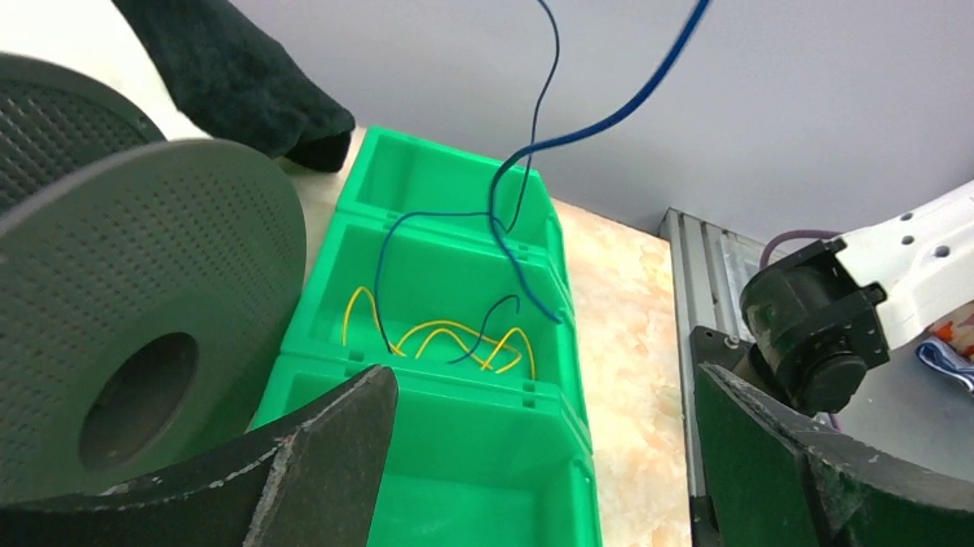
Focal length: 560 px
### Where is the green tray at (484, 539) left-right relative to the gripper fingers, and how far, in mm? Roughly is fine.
For the green tray at (484, 539): 33mm to the left.

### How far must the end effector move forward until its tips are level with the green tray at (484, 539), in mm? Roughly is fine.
That'd be 21mm.

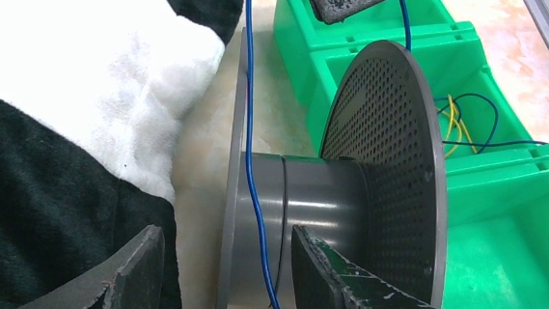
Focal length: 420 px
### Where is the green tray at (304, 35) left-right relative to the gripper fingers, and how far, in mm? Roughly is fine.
For the green tray at (304, 35): 59mm to the right.

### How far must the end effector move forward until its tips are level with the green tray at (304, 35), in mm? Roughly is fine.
That'd be 217mm.

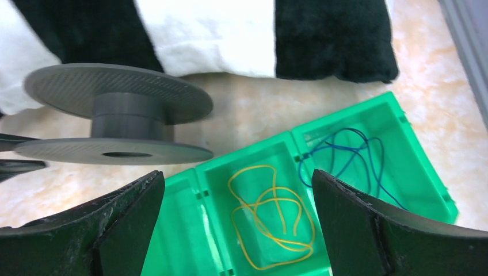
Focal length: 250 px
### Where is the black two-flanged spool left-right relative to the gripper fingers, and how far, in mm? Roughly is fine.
For the black two-flanged spool: 112mm to the left.

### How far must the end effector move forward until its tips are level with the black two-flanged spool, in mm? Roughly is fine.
That'd be 121mm.

